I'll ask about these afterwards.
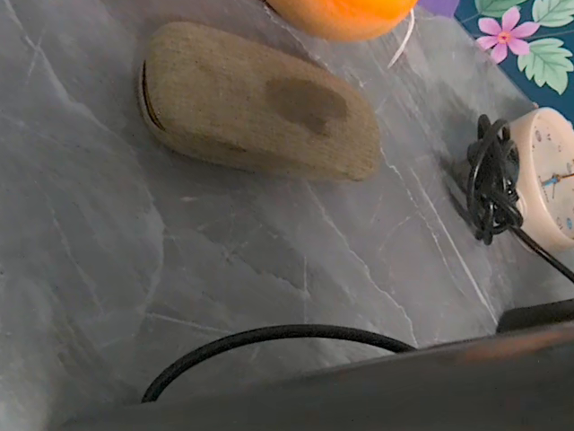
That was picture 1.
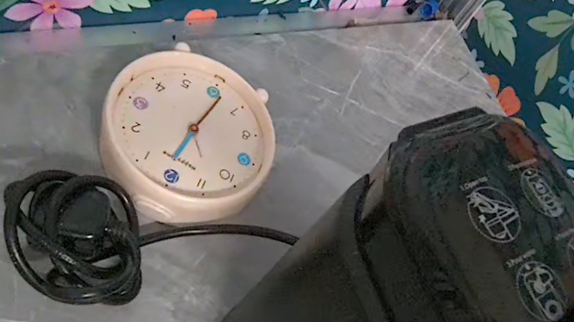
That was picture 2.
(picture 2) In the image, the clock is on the left.
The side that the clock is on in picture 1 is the right.
